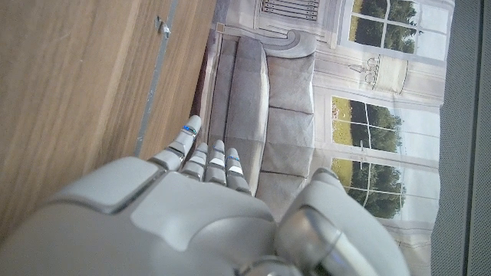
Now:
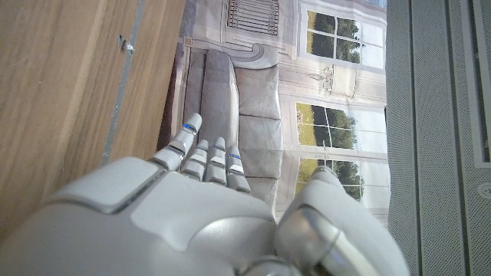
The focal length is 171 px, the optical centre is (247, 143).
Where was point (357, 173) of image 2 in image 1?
[399, 180]
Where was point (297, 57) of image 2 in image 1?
[337, 45]
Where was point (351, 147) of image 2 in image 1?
[394, 150]
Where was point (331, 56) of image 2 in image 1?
[379, 45]
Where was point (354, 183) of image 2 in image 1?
[393, 191]
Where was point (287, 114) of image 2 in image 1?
[321, 109]
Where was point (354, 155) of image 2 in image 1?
[396, 159]
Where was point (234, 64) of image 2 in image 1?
[266, 52]
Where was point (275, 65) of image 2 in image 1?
[311, 54]
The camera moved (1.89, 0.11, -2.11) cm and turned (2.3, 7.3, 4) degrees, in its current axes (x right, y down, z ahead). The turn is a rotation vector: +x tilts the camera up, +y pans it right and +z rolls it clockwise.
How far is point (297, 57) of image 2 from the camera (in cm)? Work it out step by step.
Same point in image 1: (337, 45)
Lens distortion: small, but non-square pixels can throw off triangulation
Depth by eye ~ 64.5 cm
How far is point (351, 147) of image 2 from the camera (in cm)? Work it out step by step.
Same point in image 1: (394, 150)
Lens distortion: small
Without the rotation = (394, 150) rotated by (-2.3, -7.3, -4) degrees = (360, 147)
Shift in x = 360 - 351 = 9 px, too small to triangulate
Depth by eye ~ 63.5 cm
